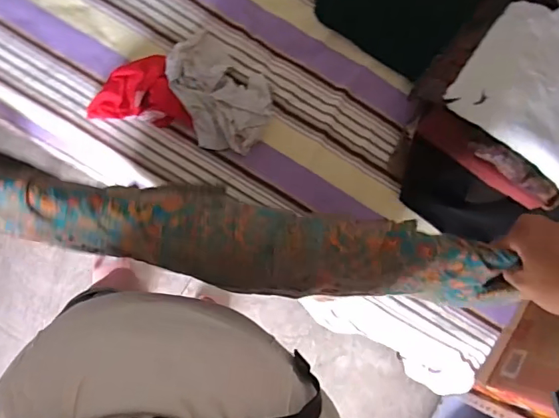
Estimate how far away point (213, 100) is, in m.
0.91
